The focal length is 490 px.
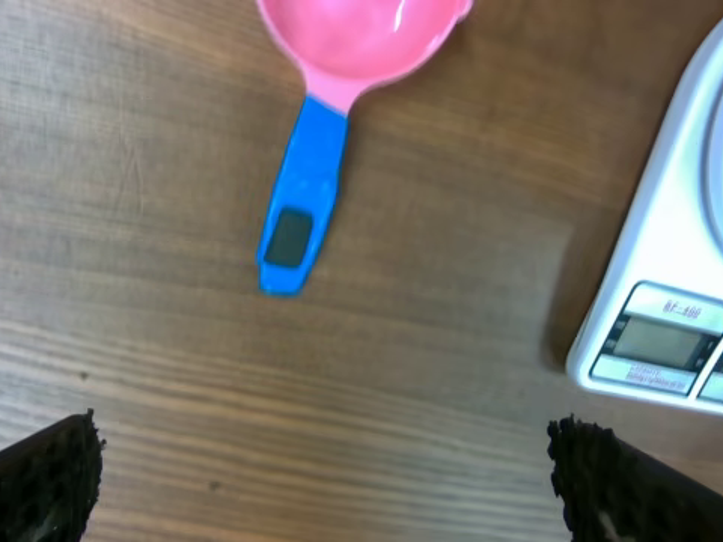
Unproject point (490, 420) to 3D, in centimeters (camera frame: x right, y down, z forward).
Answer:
(6.8, 7.9, 26.1)

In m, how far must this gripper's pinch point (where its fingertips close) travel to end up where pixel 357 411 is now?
0.150

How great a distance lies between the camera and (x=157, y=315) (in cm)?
20.7

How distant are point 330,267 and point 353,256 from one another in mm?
11

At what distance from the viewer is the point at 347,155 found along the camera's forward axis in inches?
8.27

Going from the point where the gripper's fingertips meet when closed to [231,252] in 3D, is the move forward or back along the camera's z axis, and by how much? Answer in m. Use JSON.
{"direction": "forward", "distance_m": 0.113}

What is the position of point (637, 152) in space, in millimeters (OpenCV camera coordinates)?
(134, -58, 243)

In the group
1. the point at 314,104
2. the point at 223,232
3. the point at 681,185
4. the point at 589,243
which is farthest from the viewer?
the point at 589,243

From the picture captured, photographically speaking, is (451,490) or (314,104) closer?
(314,104)

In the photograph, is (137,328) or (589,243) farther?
(589,243)

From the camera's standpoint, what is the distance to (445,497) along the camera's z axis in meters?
0.267

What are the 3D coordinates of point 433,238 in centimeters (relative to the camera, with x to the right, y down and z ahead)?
(3.3, -1.5, 22.8)

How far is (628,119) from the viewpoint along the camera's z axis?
23.8 centimetres

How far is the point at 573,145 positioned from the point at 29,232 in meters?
0.240

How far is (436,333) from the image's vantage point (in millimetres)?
241

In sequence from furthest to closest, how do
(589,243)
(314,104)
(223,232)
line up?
(589,243), (223,232), (314,104)

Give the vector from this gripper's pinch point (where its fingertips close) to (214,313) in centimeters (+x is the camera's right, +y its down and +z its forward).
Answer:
(-5.9, -1.5, 11.8)

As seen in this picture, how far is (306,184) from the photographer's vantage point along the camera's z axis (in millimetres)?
189

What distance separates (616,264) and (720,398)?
0.357 ft

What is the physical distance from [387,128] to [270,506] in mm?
191

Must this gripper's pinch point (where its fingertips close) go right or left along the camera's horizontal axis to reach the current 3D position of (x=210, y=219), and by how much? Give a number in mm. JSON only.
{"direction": "left", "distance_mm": 58}

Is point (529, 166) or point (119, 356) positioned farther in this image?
point (529, 166)

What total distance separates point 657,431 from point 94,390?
0.304 metres

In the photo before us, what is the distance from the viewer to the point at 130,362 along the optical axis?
0.685 feet

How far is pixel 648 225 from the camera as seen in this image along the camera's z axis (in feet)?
0.751

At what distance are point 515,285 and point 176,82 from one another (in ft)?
0.585

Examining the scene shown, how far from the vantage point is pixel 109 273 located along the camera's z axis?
19.8cm
